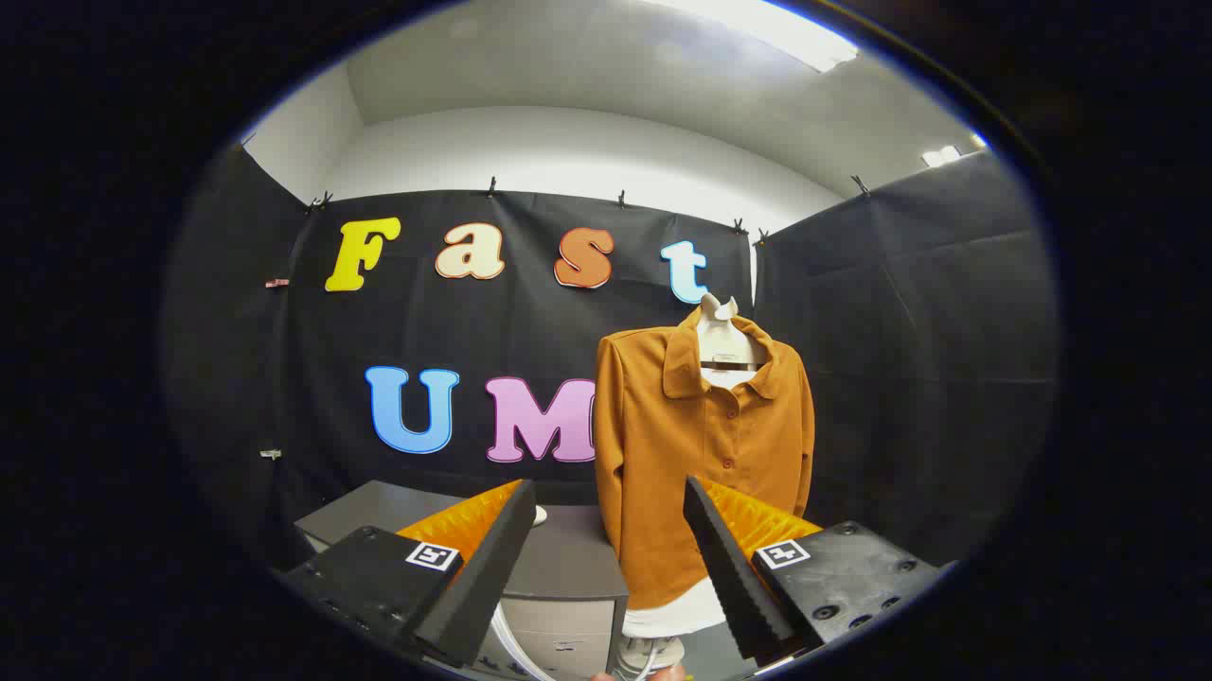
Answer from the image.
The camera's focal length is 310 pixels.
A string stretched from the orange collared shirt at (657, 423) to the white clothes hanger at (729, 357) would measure 19 centimeters.
